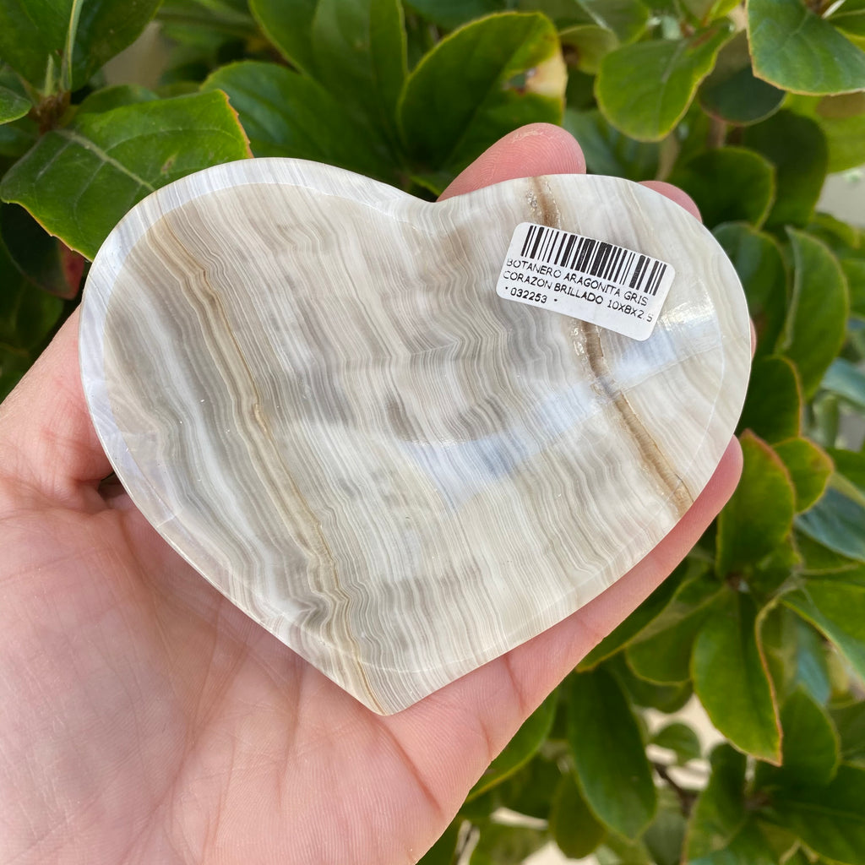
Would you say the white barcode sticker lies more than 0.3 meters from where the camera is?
no
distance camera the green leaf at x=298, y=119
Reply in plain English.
In this image, the depth of the green leaf at x=298, y=119 is roughly 0.195 meters.
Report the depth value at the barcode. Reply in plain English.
The distance from the camera to the barcode is 0.176 meters.
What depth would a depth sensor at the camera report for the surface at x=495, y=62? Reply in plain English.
Relative to the camera, the surface at x=495, y=62 sits at a depth of 0.191 meters.
